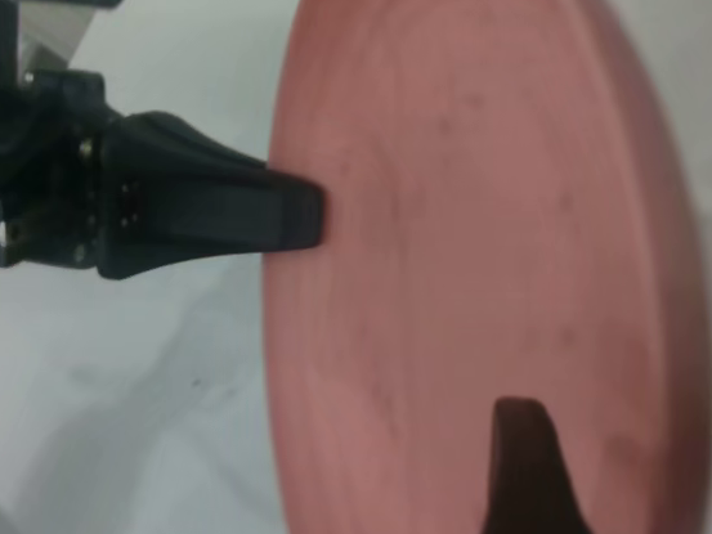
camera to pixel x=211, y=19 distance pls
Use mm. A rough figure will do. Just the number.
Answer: 699
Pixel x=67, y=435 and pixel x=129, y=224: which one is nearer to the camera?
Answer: pixel x=129, y=224
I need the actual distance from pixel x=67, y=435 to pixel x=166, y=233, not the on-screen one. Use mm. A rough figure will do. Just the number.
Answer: 365
